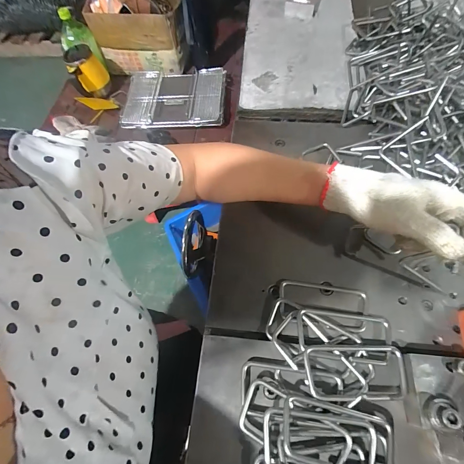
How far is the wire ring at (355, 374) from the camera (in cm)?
29.0
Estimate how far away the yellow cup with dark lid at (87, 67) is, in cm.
89.2
